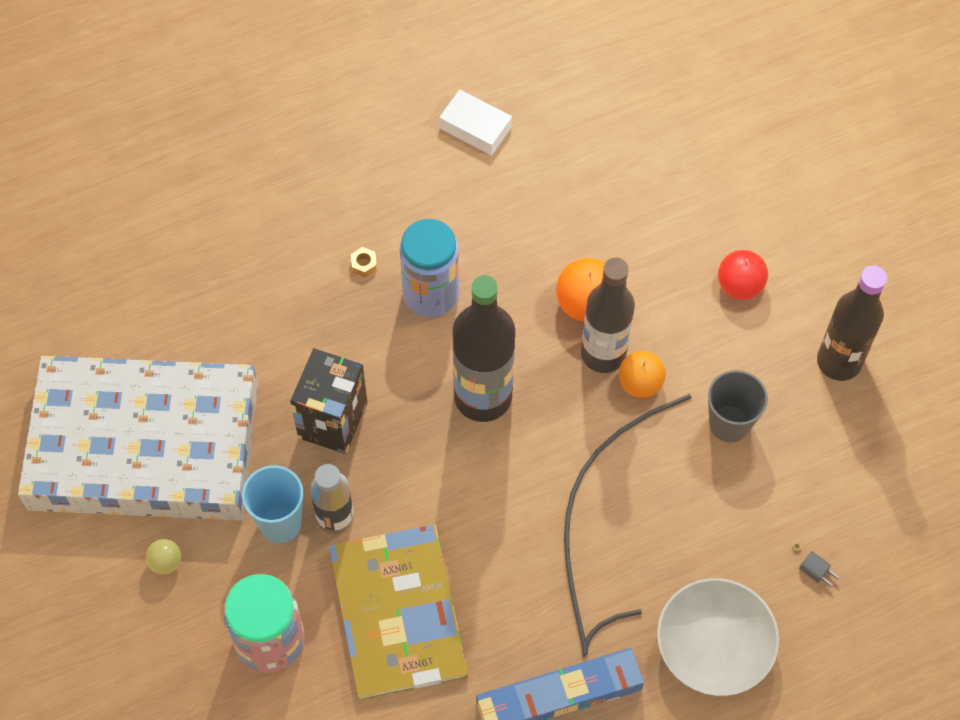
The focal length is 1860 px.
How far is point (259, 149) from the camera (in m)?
2.564
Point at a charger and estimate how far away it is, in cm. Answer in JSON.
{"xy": [816, 568], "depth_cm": 228.5}
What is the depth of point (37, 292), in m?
2.467
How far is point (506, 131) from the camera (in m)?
2.567
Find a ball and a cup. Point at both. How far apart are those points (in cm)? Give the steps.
Ball: at (163, 556), depth ≈ 226.5 cm
Cup: at (274, 502), depth ≈ 232.4 cm
Difference in the image plane ≈ 14.2 cm
Depth difference = 232.4 − 226.5 = 5.9 cm
Straight-line distance = √(difference in the image plane² + depth difference²) = √(14.2² + 5.9²) = 15.4 cm
